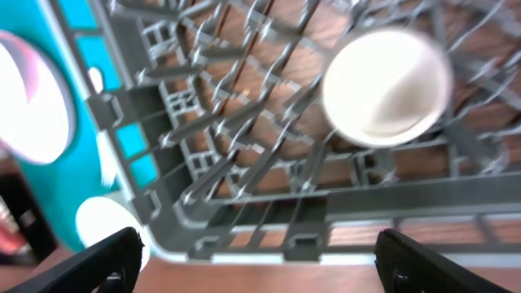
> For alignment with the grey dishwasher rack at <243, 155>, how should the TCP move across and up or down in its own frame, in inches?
left 0.7 / down 2.3
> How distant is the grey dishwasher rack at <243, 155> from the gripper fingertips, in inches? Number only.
7.6
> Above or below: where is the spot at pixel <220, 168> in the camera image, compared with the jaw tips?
above
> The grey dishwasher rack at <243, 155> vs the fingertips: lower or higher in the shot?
higher
